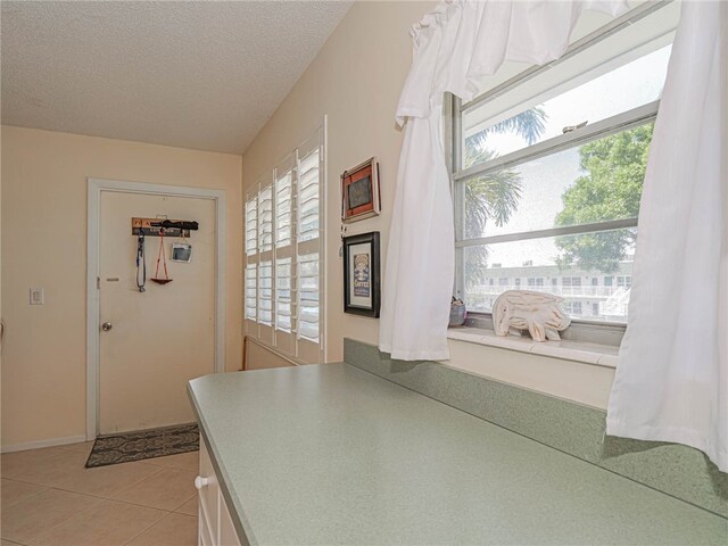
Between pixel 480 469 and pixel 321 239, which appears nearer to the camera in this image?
pixel 480 469

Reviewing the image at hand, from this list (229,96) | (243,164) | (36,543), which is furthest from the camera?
(243,164)

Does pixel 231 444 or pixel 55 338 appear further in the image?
pixel 55 338

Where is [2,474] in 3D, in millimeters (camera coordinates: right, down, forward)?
(-2314, 1293, 2742)

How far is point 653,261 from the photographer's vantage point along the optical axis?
667 mm

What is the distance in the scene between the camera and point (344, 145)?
1.89 m

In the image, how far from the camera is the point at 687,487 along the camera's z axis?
66 centimetres

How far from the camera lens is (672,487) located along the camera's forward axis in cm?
68

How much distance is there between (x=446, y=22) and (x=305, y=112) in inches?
51.9

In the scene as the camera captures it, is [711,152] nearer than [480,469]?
Yes

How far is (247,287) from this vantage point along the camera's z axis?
354 cm

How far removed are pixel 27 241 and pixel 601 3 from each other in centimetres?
375

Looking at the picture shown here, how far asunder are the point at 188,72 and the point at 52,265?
1.93 metres

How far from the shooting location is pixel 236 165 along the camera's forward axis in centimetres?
384

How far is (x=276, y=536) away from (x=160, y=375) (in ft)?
11.1

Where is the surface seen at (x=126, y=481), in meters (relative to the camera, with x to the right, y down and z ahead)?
(-1.45, 1.28, 2.62)

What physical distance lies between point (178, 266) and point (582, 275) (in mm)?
3356

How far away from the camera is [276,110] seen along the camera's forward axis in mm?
2865

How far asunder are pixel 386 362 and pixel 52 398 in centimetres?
304

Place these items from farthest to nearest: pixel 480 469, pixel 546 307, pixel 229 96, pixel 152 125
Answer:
pixel 152 125
pixel 229 96
pixel 546 307
pixel 480 469

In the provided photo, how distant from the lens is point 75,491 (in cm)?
252

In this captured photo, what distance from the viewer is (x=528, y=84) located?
1.15 metres

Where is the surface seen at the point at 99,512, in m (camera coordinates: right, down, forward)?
(-1.42, 1.28, 2.29)
